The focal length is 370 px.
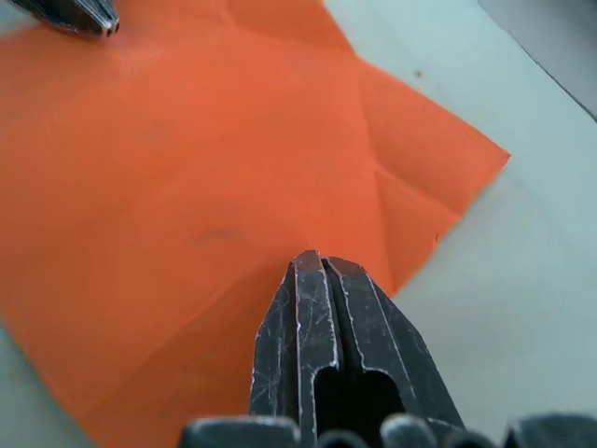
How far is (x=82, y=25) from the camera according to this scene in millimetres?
137

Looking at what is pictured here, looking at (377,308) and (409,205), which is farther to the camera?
(409,205)

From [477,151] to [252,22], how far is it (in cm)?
10.1

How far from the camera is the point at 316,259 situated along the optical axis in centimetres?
8.5

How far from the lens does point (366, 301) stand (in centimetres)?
7.0

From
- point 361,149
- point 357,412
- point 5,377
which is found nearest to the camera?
point 357,412

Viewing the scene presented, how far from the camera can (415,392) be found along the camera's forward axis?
5.5cm

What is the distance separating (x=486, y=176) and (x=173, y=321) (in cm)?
11.0

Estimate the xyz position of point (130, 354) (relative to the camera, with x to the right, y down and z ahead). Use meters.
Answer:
(-0.042, 0.033, 0.090)

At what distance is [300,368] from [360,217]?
0.065m

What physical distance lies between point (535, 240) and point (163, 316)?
0.387 ft

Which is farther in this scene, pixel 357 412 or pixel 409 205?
pixel 409 205

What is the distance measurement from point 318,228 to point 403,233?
2.7 cm

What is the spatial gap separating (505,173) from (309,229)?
0.246 feet

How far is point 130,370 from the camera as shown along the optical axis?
0.089 m

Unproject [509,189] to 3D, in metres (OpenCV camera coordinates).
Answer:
(0.072, -0.011, 0.124)

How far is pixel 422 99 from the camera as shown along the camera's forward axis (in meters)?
0.140

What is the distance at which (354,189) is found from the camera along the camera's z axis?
118 mm

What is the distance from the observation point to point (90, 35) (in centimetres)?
13.8

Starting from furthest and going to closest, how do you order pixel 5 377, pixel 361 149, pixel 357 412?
pixel 361 149 → pixel 5 377 → pixel 357 412

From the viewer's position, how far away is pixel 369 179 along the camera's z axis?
0.395 feet

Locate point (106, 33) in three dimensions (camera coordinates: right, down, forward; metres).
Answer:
(-0.074, -0.072, 0.138)

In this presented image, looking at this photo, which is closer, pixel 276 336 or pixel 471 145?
pixel 276 336
